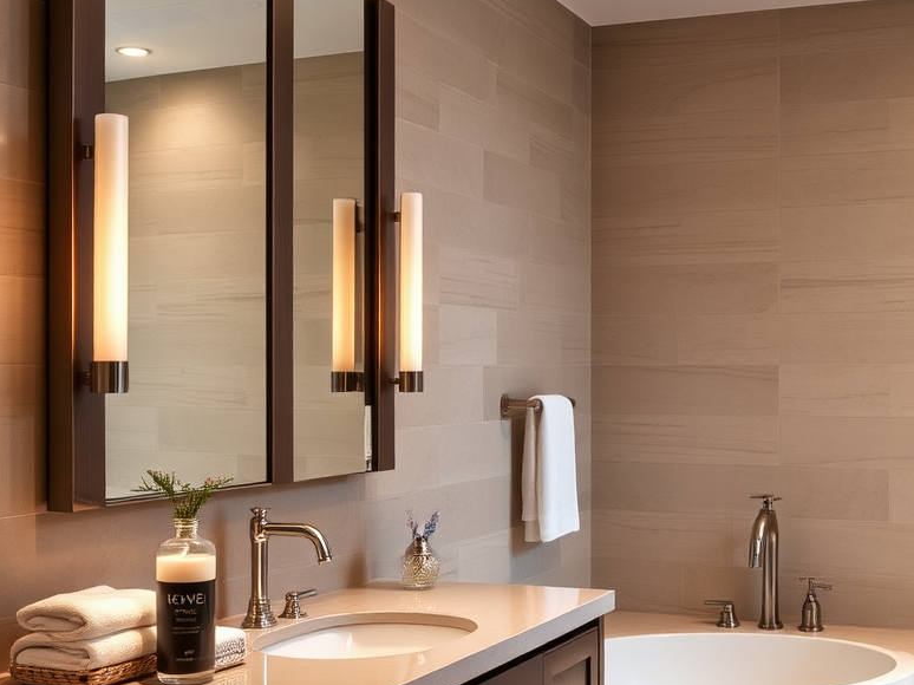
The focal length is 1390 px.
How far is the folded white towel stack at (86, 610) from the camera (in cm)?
196.0
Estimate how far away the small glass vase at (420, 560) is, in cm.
305.7
